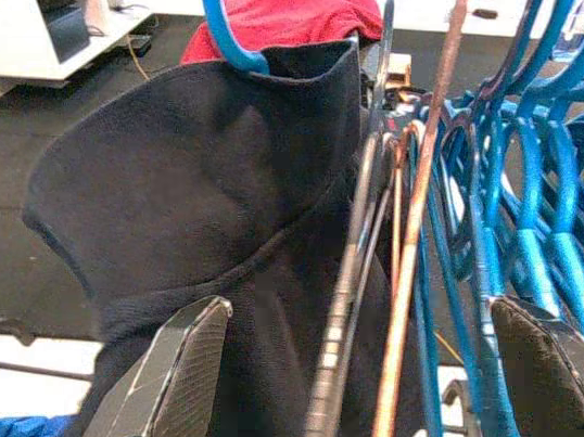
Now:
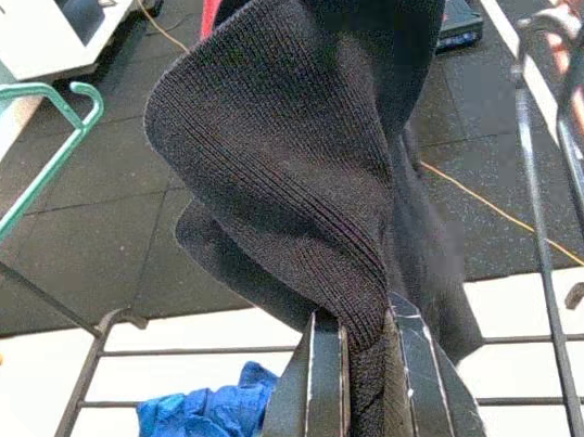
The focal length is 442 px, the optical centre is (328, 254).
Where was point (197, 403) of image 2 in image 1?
[55, 429]
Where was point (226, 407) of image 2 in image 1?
out of view
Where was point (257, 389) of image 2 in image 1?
hidden
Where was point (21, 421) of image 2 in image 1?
out of view
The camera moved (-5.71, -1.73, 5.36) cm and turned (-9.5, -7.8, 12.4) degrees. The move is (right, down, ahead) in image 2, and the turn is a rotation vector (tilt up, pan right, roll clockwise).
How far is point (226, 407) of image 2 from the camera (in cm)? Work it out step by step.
Match in image 1: out of view, so can't triangulate
Estimated depth ≈ 75.1 cm
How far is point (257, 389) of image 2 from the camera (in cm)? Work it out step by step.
Match in image 1: hidden, so can't triangulate
Estimated depth ≈ 78.2 cm
